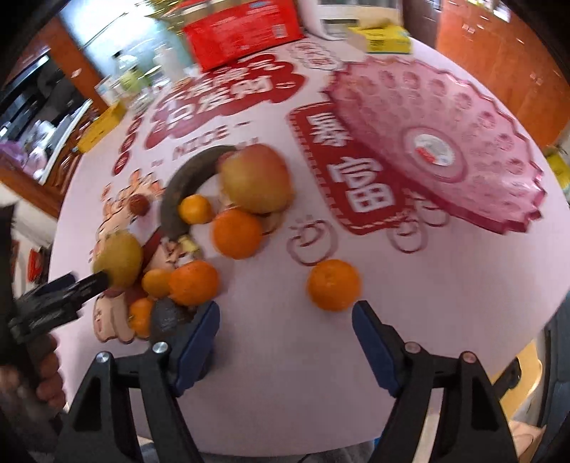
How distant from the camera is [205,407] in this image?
15.8cm

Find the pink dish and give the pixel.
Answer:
[506, 199]

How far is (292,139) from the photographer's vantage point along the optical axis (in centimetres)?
24.5

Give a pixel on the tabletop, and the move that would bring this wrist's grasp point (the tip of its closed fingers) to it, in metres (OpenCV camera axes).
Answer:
[285,374], offset (-0.001, 0.073, 0.032)

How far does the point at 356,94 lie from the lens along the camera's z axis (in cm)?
19.7

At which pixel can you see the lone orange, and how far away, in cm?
(333,284), 14.7 cm

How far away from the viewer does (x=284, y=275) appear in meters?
0.191

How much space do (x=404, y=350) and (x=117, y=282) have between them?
0.254 meters

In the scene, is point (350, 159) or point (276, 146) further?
point (276, 146)

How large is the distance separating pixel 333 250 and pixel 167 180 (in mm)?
241

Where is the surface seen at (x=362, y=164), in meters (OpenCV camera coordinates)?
(0.083, -0.088, 0.215)

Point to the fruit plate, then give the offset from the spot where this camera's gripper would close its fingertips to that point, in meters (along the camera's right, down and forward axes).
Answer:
(445, 142), offset (0.206, -0.168, 0.072)

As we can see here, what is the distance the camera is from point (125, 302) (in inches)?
8.37

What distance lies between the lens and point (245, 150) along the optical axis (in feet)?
0.552

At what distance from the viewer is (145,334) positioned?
0.173 metres

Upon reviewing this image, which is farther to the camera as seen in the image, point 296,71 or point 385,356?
point 296,71

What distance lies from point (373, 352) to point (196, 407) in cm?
19.3

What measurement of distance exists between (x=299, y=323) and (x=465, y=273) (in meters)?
0.168

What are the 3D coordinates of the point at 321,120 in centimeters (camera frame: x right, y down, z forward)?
(4.7, -16.3, 24.9)

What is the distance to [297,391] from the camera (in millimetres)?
154

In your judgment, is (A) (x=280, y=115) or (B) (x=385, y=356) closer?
(B) (x=385, y=356)
